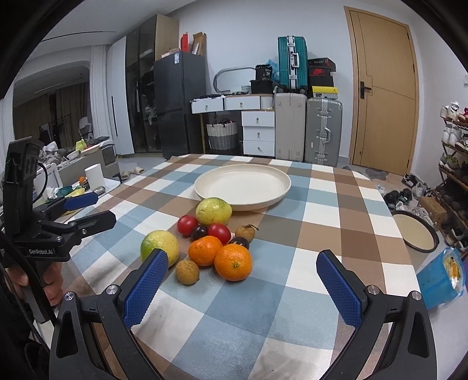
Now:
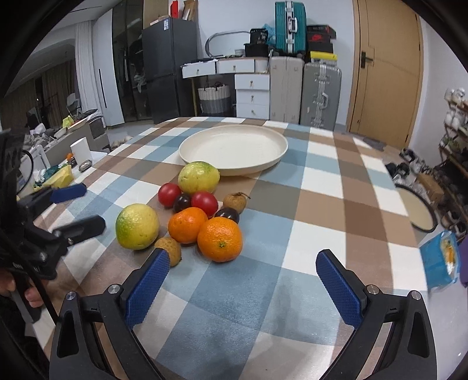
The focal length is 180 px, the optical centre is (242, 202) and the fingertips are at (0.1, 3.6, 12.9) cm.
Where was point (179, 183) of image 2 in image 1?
[196, 215]
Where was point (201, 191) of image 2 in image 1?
[216, 223]
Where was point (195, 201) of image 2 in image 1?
[211, 231]
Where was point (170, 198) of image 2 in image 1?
[189, 228]
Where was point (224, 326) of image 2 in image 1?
[235, 334]
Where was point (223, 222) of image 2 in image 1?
[236, 247]
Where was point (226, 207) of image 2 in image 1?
[238, 237]
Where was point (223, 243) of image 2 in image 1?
[236, 264]
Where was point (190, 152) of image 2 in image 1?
[204, 189]
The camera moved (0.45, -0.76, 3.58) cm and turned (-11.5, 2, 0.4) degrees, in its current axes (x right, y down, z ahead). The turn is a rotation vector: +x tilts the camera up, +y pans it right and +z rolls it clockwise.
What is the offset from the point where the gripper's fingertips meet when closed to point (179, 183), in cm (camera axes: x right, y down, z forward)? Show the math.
Match in image 1: (196, 215)
Lens distortion: too large to triangulate
Depth by eye ≈ 21.4 cm
Right of the camera ≈ -7.9 cm
Down from the camera ≈ -2.4 cm
Offset = (right, down, depth) - fingertips = (-7.9, -2.4, 21.4) - (0.1, 3.6, 12.9) = (-8.0, -6.0, 8.5) cm
Would closing now pinch that exact spot? no
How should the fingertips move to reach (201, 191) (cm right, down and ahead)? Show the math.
Match in image 1: (216, 223)
Lens distortion: small
Without the rotation = (216, 223) rotated by (11.5, -2, -0.4) degrees = (210, 187)
Shift in x = 210 - 201 = 9 px, too small to triangulate
Depth by eye ≈ 20.4 cm
Right of the camera ≈ -4.8 cm
Down from the camera ≈ -1.2 cm
Offset = (right, down, depth) - fingertips = (-4.8, -1.2, 20.4) - (0.1, 3.6, 12.9) = (-4.9, -4.8, 7.5) cm
Would closing now pinch that exact spot? no
